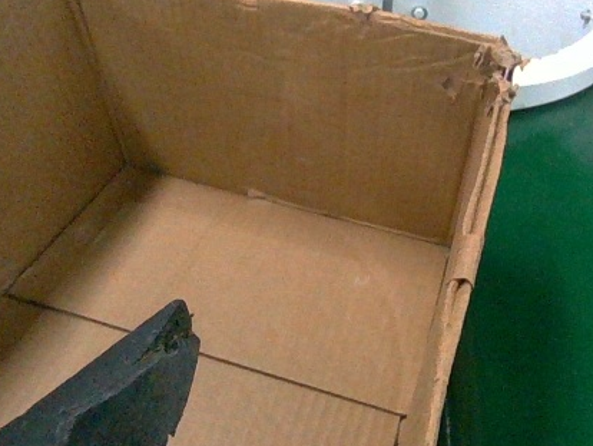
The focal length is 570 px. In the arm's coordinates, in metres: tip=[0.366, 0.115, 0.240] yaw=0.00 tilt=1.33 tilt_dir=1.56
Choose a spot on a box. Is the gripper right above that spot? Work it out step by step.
Box: pixel (139, 136)
Where the gripper would land: below the picture
Error right in the picture ≈ -0.202 m
Error up in the picture ≈ 0.310 m
Picture right, in the arm's axes = (cos(yaw), sin(yaw)) = (cos(0.00), sin(0.00)) = (1.000, 0.000)
Picture up, in the arm's axes = (-sin(yaw), cos(yaw)) = (0.000, 1.000)
Move = error right × picture right + error up × picture up = -0.202 × (1.000, 0.000) + 0.310 × (0.000, 1.000) = (-0.202, 0.310) m
Target = tip + move = (0.366, 0.115) + (-0.202, 0.310) = (0.164, 0.425) m
Distance to move = √((-0.202)² + 0.310²) = 0.370 m
Lined up (within 0.02 m)? 0.370 ≥ 0.02, so no
